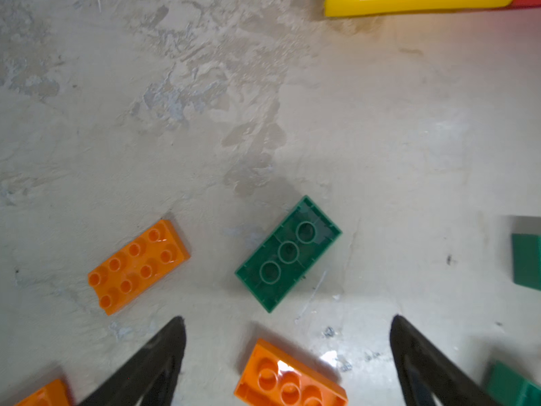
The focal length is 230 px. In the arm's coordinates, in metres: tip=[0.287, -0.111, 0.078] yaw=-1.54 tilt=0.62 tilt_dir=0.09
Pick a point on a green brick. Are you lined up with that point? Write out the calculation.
Green brick: at (284, 257)
Spot straight below the gripper: (287, 296)
Offset right in the picture ~ -0.001 m
Offset up in the picture ~ 0.022 m
Picture right, in the arm's axes = (cos(yaw), sin(yaw)) = (cos(-1.54), sin(-1.54)) = (0.031, -1.000)
Picture up, in the arm's axes = (-sin(yaw), cos(yaw)) = (1.000, 0.031)
Move = offset right * picture right + offset up * picture up = -0.001 * (0.031, -1.000) + 0.022 * (1.000, 0.031) = (0.022, 0.002) m
New position = tip + move = (0.287, -0.111) + (0.022, 0.002) = (0.309, -0.109) m
Length of the move = sqrt(0.022**2 + 0.002**2) = 0.022 m
Lined up (within 0.02 m)? 0.022 >= 0.02, so no
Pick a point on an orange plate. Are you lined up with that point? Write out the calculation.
Orange plate: at (52, 388)
Spot straight below the gripper: (287, 296)
Offset right in the picture ~ -0.157 m
Offset up in the picture ~ -0.059 m
Picture right, in the arm's axes = (cos(yaw), sin(yaw)) = (cos(-1.54), sin(-1.54)) = (0.031, -1.000)
Picture up, in the arm's axes = (-sin(yaw), cos(yaw)) = (1.000, 0.031)
Move = offset right * picture right + offset up * picture up = -0.157 * (0.031, -1.000) + (-0.059) * (1.000, 0.031) = (-0.064, 0.155) m
New position = tip + move = (0.287, -0.111) + (-0.064, 0.155) = (0.223, 0.044) m
Length of the move = sqrt((-0.064)**2 + 0.155**2) = 0.168 m
Lined up (within 0.02 m)? 0.168 >= 0.02, so no
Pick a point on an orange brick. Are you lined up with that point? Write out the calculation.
Orange brick: at (140, 264)
Spot straight below the gripper: (287, 296)
Offset right in the picture ~ -0.102 m
Offset up in the picture ~ 0.016 m
Picture right, in the arm's axes = (cos(yaw), sin(yaw)) = (cos(-1.54), sin(-1.54)) = (0.031, -1.000)
Picture up, in the arm's axes = (-sin(yaw), cos(yaw)) = (1.000, 0.031)
Move = offset right * picture right + offset up * picture up = -0.102 * (0.031, -1.000) + 0.016 * (1.000, 0.031) = (0.013, 0.102) m
New position = tip + move = (0.287, -0.111) + (0.013, 0.102) = (0.300, -0.009) m
Length of the move = sqrt(0.013**2 + 0.102**2) = 0.103 m
Lined up (within 0.02 m)? 0.103 >= 0.02, so no
